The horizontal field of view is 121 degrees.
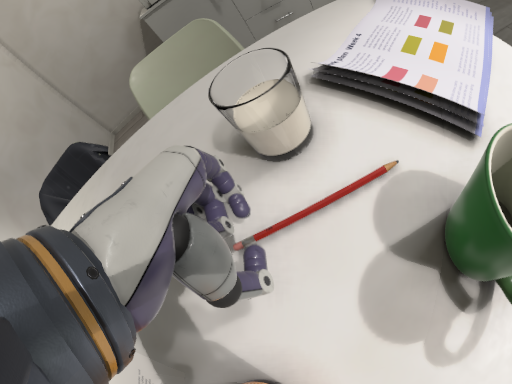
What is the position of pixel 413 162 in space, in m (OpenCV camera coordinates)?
(0.145, -0.027, 0.190)

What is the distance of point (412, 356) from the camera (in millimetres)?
126

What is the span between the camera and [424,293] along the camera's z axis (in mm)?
144

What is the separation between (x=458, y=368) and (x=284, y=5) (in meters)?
2.080

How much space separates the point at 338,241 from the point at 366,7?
1.373 ft

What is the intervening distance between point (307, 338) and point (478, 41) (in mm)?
433

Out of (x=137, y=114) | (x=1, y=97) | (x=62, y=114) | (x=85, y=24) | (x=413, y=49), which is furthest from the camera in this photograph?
(x=137, y=114)

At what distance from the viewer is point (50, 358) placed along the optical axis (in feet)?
0.097

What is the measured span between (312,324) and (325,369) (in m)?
0.041

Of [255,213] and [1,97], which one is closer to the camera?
[255,213]

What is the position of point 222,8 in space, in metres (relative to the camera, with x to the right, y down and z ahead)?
(-0.235, -1.289, 1.358)

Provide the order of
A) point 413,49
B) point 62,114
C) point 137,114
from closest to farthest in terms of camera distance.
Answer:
point 413,49, point 62,114, point 137,114

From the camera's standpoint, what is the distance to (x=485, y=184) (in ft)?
0.262

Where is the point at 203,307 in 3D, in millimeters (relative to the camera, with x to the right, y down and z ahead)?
(-52, 115, 220)

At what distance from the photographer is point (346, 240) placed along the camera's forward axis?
19.1cm

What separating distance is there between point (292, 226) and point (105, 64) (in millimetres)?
2404

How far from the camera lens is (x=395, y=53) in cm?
24.8

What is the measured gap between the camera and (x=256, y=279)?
14.1 centimetres

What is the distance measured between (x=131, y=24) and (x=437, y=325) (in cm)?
245.2

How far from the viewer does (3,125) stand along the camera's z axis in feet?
3.140

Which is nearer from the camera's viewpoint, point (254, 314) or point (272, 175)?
point (254, 314)

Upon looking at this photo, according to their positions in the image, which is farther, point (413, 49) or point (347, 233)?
point (413, 49)

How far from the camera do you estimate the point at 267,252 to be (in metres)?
0.218
